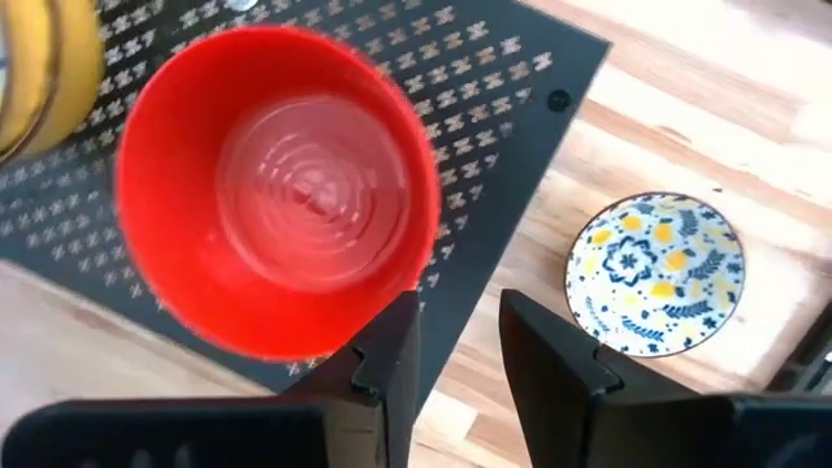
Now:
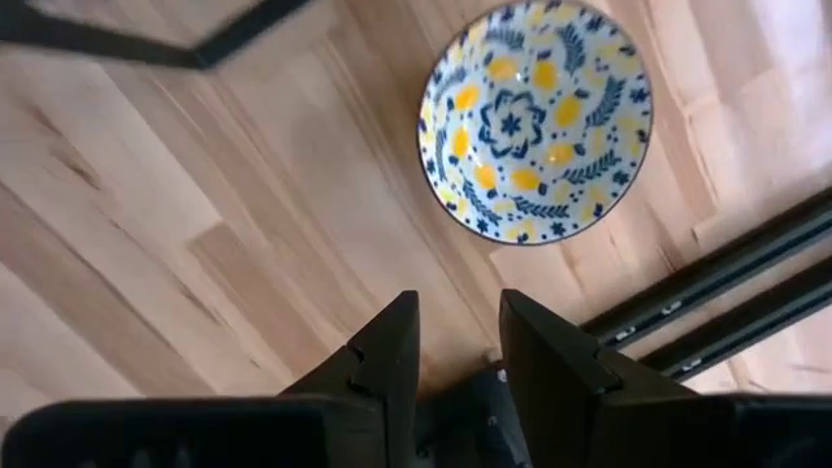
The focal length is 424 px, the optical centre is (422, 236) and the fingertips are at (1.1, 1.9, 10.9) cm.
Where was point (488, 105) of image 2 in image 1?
[614, 244]
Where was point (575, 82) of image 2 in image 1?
[685, 243]
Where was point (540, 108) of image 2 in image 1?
[653, 253]
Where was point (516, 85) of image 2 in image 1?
[639, 234]
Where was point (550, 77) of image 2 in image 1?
[666, 235]
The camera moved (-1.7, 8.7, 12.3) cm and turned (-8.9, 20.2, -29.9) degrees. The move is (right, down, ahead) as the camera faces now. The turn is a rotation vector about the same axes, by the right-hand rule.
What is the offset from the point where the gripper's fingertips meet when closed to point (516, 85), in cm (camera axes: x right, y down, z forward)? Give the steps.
Match in image 1: (639, 234)
Lens distortion: small
Without the rotation = (639, 234) rotated by (8.9, -20.2, 29.9) degrees = (470, 235)
Shift in y = 235 - 85 = 150 px
Pixels from centre = 235 - 236 = -1 px
Depth = (focal length × move down - pixels from centre × move ahead) / shift = (424 × 8.7 - (-1) × 12.3) / 150 = (3688.8 - (-12.3)) / 150 = 3701.1 / 150 = 24.7 cm
Right of the camera = (x - centre x) × depth / focal length = (516 - 422) × 24.7 / 424 = 5.5 cm
Down from the camera = (y - centre y) × depth / focal length = (85 - 236) × 24.7 / 424 = -8.8 cm
From the fingertips = (right, down, depth) - fingertips = (5.5, -8.8, 24.7) - (1.1, 1.9, 10.9) = (4.4, -10.7, 13.8) cm
Would the fingertips close on that exact spot? no
